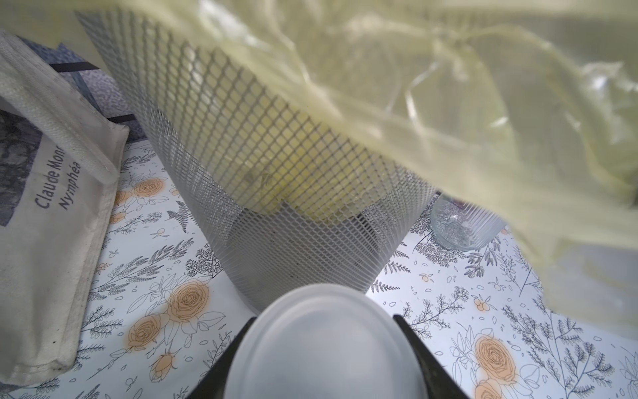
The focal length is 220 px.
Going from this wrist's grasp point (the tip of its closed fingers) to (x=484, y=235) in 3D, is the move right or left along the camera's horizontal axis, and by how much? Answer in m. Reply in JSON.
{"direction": "right", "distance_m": 0.199}

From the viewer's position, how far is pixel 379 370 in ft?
0.226

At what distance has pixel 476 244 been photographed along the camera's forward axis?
28.9cm

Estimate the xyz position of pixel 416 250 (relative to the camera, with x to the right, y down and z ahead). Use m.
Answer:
(0.132, 0.068, 0.313)

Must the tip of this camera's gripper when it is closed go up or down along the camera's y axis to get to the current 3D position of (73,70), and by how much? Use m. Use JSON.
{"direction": "up", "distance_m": 0.235}

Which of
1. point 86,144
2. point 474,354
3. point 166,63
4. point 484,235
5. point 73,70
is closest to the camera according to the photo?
point 166,63

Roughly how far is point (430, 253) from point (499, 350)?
115 mm

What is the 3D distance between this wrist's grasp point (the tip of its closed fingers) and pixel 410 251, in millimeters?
248

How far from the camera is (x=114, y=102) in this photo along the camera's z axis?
15.52 inches

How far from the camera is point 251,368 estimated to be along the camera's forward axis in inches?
2.66

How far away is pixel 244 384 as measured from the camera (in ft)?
0.213

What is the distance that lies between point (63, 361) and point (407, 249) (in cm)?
36.7

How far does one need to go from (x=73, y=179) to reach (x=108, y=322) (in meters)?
0.162

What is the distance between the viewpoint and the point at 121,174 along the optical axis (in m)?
0.350

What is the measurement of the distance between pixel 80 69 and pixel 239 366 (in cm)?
50.9

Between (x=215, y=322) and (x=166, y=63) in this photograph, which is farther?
(x=215, y=322)

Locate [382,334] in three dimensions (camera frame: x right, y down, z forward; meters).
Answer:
(0.020, 0.042, 0.073)

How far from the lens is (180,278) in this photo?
0.255 meters

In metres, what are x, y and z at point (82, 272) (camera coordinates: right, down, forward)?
(-0.257, 0.074, 0.239)

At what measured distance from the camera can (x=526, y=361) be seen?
234 millimetres

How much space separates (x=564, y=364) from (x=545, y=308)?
57 millimetres

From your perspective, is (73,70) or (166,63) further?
(73,70)

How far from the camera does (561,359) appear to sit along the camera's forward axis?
0.784ft

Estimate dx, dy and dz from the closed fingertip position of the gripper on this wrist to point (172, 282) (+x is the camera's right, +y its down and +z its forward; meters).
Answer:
(-0.168, 0.038, 0.156)

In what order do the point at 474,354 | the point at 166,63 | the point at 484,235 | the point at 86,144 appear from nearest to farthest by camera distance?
the point at 166,63 < the point at 86,144 < the point at 474,354 < the point at 484,235

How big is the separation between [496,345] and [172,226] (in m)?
0.408

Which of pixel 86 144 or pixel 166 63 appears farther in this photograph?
pixel 86 144
